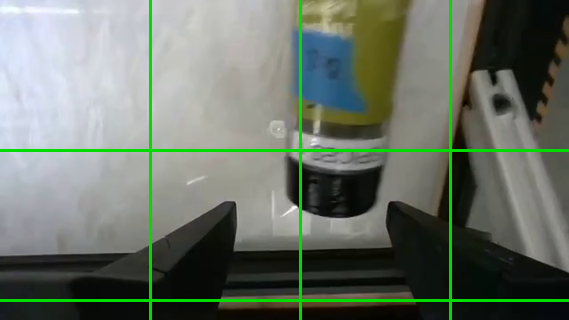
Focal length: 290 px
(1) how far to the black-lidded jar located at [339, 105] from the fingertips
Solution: Approx. 4.1 centimetres.
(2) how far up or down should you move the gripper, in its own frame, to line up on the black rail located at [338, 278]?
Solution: 7.5 centimetres down.
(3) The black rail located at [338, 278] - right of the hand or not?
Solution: Yes.
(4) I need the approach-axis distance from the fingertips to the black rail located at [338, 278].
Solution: Approx. 4.9 centimetres.
